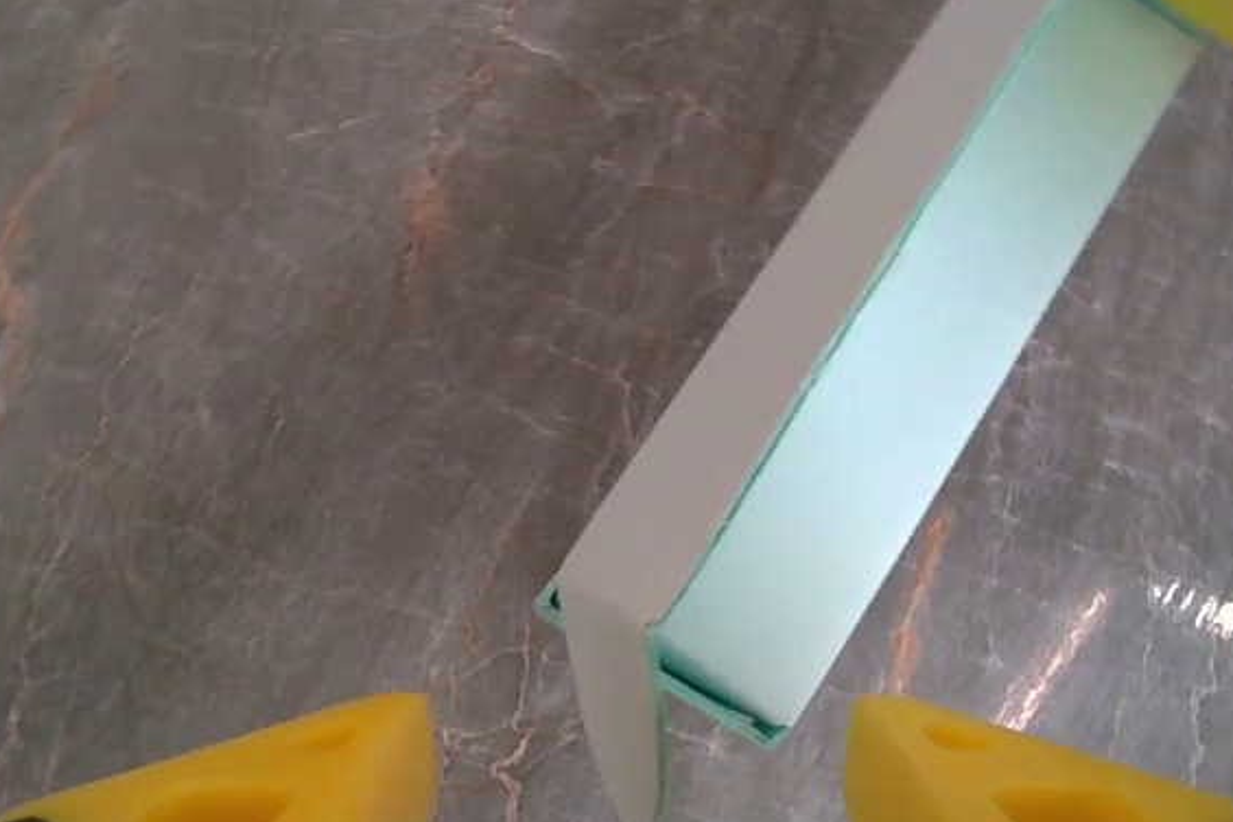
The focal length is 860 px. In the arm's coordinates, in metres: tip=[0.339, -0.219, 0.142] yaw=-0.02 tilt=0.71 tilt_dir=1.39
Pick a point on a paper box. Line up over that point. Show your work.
Paper box: pixel (731, 560)
Going straight down, the gripper lands at: (577, 676)
Gap right in the image: about 0.018 m
Gap up in the image: about 0.021 m
Image right, in the arm's axes = (cos(yaw), sin(yaw)) = (cos(-0.02), sin(-0.02)) = (1.000, -0.020)
Image up, in the arm's axes = (-sin(yaw), cos(yaw)) = (0.020, 1.000)
Move = gap right * image right + gap up * image up = 0.018 * (1.000, -0.020) + 0.021 * (0.020, 1.000) = (0.018, 0.021) m
New position = tip + move = (0.339, -0.219) + (0.018, 0.021) = (0.357, -0.198) m
Length of the move = sqrt(0.018^2 + 0.021^2) = 0.028 m
Lined up before the move (within 0.02 m)? 0.028 >= 0.02, so no
